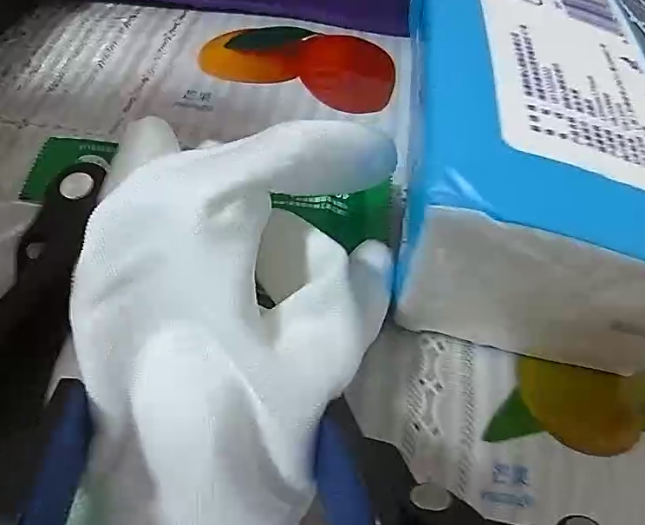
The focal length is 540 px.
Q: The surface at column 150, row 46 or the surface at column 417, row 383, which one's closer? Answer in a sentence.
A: It looks like the surface at column 417, row 383 is nearer.
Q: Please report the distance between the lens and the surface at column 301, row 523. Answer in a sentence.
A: That's 0.120 m.
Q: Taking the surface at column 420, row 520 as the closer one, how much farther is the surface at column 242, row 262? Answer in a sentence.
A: Depth difference is 0.040 m.
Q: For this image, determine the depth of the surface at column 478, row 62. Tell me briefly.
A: Close to 0.134 m.
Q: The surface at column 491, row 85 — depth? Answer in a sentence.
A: That's 0.129 m.
